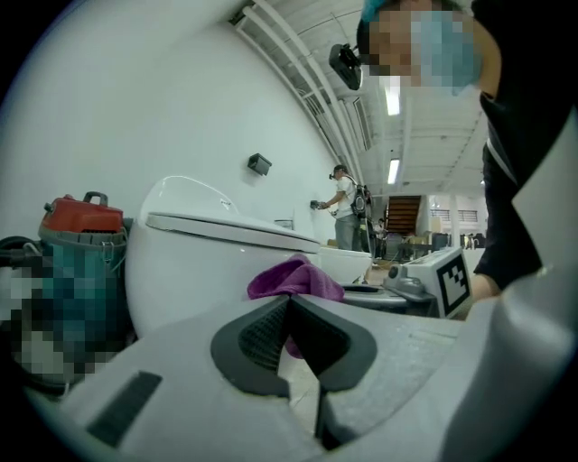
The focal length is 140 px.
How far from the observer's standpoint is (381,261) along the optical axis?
4.129 m

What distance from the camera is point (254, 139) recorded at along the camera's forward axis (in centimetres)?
106.9

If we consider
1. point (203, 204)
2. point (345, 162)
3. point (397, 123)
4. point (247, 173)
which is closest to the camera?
point (203, 204)

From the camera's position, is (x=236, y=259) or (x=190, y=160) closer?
(x=236, y=259)

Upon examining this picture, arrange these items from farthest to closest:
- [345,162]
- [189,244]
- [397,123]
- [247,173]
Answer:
[345,162] > [397,123] > [247,173] > [189,244]

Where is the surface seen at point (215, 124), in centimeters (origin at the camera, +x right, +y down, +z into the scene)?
(-53.4, -75.5, 76.9)

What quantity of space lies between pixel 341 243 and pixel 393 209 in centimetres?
469.9

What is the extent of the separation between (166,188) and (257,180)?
84.2 cm

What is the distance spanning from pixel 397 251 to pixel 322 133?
4.298 metres

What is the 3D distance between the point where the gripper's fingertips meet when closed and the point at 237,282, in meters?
0.066

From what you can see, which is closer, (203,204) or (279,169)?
(203,204)

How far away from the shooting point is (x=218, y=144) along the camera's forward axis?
817mm

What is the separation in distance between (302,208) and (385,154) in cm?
322.7

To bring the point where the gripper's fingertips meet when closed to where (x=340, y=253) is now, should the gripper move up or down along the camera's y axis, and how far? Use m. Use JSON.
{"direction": "down", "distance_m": 0.090}

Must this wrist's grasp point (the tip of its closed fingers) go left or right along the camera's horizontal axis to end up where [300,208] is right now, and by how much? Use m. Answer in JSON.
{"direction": "right", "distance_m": 0.082}

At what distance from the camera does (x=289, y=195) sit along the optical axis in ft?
5.016

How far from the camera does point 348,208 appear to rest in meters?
1.495

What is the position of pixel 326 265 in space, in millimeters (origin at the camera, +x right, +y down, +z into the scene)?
(227, 225, 806)

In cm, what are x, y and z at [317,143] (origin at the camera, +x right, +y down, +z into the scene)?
(48.9, -151.5, 213.2)

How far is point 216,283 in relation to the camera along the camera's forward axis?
12.6 centimetres

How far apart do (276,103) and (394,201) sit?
536.9 cm

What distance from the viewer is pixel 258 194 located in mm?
1163

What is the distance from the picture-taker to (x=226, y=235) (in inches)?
5.17

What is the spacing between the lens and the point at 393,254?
159.31 inches

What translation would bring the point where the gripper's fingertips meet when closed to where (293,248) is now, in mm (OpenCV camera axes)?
(-2, -29, 58)

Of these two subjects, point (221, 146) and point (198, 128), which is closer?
point (198, 128)

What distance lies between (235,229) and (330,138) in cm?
301.8
